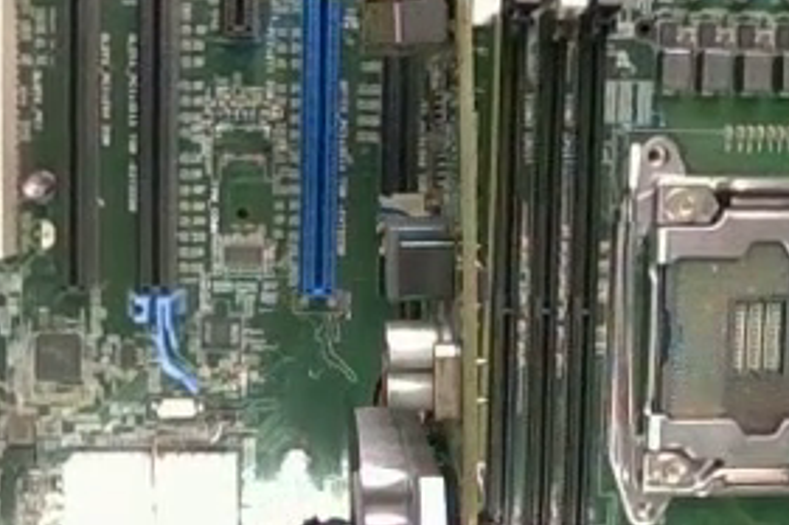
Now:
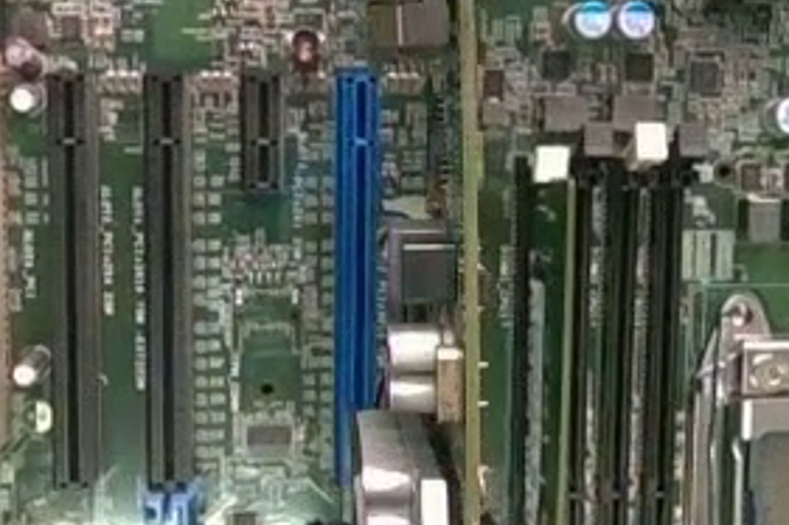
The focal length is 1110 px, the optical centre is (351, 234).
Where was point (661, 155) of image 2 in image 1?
[582, 4]
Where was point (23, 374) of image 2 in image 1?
[31, 192]
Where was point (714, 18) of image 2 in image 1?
out of view
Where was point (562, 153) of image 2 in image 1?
out of view
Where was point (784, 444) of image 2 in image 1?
[695, 270]
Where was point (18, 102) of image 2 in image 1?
out of view
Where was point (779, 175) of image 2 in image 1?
[692, 33]
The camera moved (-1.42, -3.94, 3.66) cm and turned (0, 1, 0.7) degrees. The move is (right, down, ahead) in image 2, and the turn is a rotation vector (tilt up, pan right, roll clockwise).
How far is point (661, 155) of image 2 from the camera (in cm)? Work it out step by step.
Same point in image 1: (582, 4)
Lens distortion: small
Without the rotation = (582, 4) rotated by (0, -1, -0.7) degrees = (559, 2)
Shift in y = 2 - 155 = -153 px
Pixels from centre = 2 - 234 = -232 px
Depth = (focal length * move down - pixels from centre * move ahead) / shift = (1110 * (-3.94) - (-232) * 3.66) / (-153) = (-4373.4 - (-849.12)) / (-153) = -3524.28 / (-153) = 23.0 cm
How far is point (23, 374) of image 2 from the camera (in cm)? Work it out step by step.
Same point in image 1: (31, 192)
Lens distortion: small
Without the rotation = (31, 192) rotated by (0, -1, -0.7) degrees = (9, 196)
Shift in y = 196 - 374 = -178 px
Pixels from centre = 196 - 234 = -38 px
Depth = (focal length * move down - pixels from centre * move ahead) / shift = (1110 * (-3.94) - (-38) * 3.66) / (-178) = (-4373.4 - (-139.08)) / (-178) = -4234.32 / (-178) = 23.8 cm
